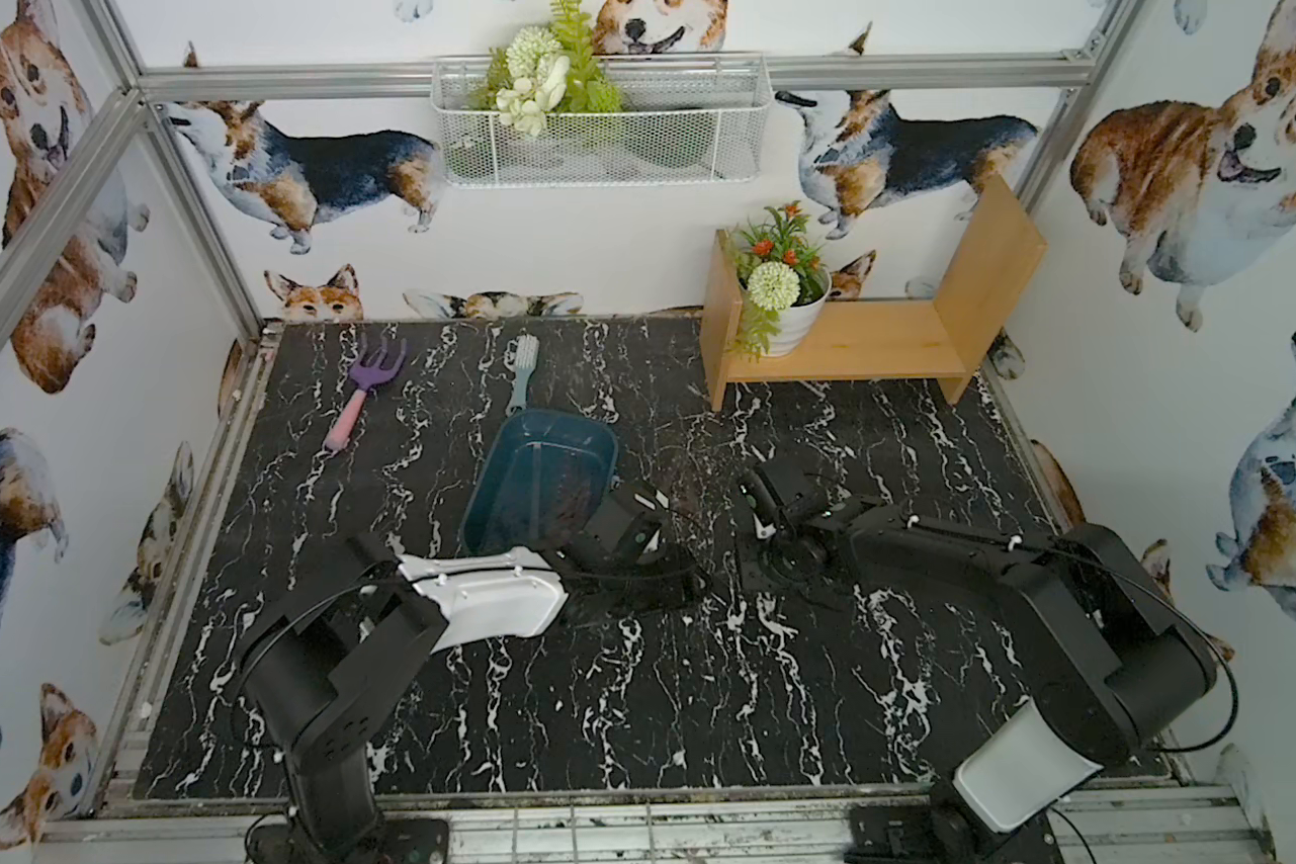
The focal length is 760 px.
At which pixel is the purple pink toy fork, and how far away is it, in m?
(370, 371), 1.177 m
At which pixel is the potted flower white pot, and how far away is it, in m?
(783, 277), 0.954 m
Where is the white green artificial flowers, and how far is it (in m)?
(535, 71), 0.813 m
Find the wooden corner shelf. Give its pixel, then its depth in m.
(944, 339), 1.121 m
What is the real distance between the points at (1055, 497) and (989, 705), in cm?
37.3
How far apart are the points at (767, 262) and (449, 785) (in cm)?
72.0
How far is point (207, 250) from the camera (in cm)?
111.4
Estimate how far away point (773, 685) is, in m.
0.865
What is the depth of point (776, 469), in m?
0.774
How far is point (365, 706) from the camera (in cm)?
47.4
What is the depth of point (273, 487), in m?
1.038
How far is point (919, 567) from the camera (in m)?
0.598
